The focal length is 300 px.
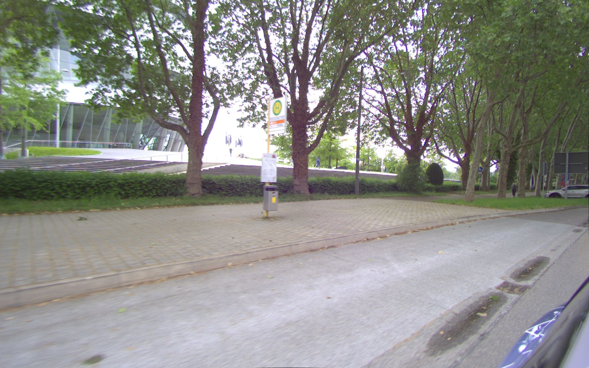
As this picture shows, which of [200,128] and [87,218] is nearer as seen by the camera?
[87,218]

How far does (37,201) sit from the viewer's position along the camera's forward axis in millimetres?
10343

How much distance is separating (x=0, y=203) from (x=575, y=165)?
1537 inches

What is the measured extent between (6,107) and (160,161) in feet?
41.3

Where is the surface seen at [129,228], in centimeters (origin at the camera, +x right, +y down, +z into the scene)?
(-355, 102, 672)

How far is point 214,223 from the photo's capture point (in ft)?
25.0

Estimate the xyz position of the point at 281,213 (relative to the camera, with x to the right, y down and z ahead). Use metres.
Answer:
(-0.30, 1.05, 9.94)

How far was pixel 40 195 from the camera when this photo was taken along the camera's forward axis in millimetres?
10625

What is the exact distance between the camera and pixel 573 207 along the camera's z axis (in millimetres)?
18739

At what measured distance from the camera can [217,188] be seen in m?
15.2

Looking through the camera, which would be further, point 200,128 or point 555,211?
point 555,211

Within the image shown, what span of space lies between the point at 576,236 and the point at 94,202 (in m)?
15.3

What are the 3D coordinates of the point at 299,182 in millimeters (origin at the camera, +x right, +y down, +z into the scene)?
(559, 105, 18170)

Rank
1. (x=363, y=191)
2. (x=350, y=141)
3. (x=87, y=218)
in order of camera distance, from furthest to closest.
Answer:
(x=350, y=141) > (x=363, y=191) > (x=87, y=218)

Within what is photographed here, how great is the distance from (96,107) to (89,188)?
23.0ft

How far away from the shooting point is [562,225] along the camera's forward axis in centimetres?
1099

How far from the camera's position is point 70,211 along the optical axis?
9533mm

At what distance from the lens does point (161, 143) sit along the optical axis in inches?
2692

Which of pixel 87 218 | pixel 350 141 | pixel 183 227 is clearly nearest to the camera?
pixel 183 227

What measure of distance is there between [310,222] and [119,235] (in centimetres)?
470

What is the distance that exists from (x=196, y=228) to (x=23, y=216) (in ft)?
17.6

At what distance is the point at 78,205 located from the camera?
1022 cm
